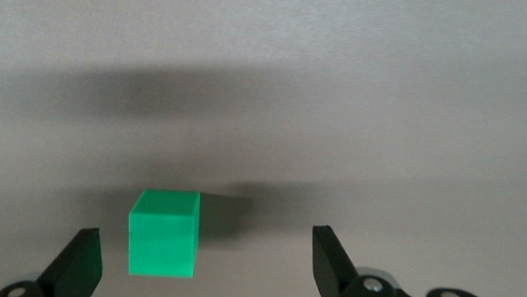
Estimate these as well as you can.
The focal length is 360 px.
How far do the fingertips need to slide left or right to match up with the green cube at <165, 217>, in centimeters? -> 2.3 cm to the left
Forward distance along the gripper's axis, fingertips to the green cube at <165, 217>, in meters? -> Approximately 0.027 m
